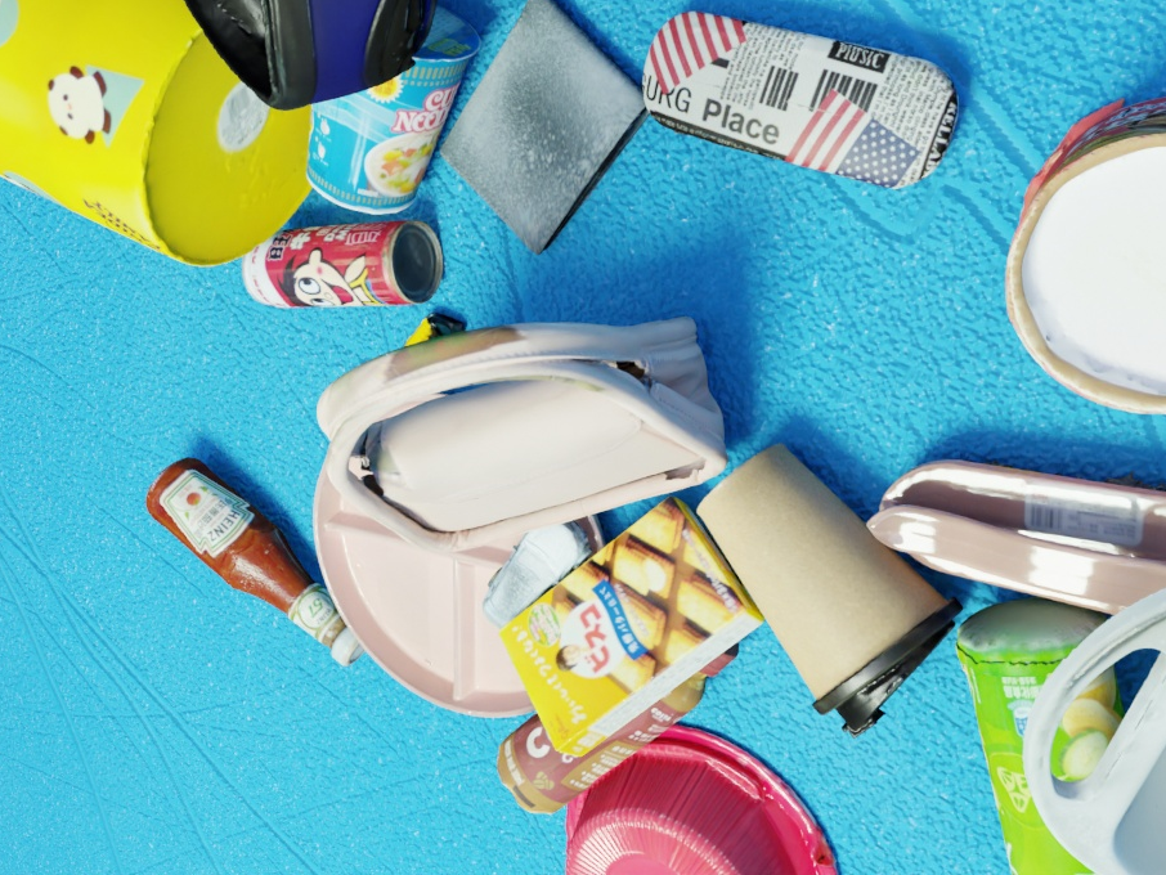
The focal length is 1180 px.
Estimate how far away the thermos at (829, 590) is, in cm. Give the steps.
Opposite edges: (707, 494), (909, 675)
True span across the line of sight ≈ 14.5 cm
Span in pixels = sqrt((909 - 707)^2 + (675 - 494)^2) = 271 px
Distance = focal length * true span / span in pixels = 1180 * 14.5 / 271 = 63.1 cm
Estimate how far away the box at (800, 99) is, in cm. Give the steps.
Opposite edges: (645, 59), (951, 135)
True span across the line of sight ≈ 15.8 cm
Span in pixels = sqrt((951 - 645)^2 + (135 - 59)^2) = 315 px
Distance = focal length * true span / span in pixels = 1180 * 15.8 / 315 = 59.2 cm
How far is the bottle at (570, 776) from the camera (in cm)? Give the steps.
Opposite edges: (521, 805), (738, 645)
True span across the line of sight ≈ 16.7 cm
Span in pixels = sqrt((738 - 521)^2 + (805 - 645)^2) = 270 px
Distance = focal length * true span / span in pixels = 1180 * 16.7 / 270 = 73.0 cm
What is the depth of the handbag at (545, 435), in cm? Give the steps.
Opposite edges: (323, 474), (708, 378)
True span across the line of sight ≈ 20.3 cm
Span in pixels = sqrt((708 - 323)^2 + (474 - 378)^2) = 397 px
Distance = focal length * true span / span in pixels = 1180 * 20.3 / 397 = 60.3 cm
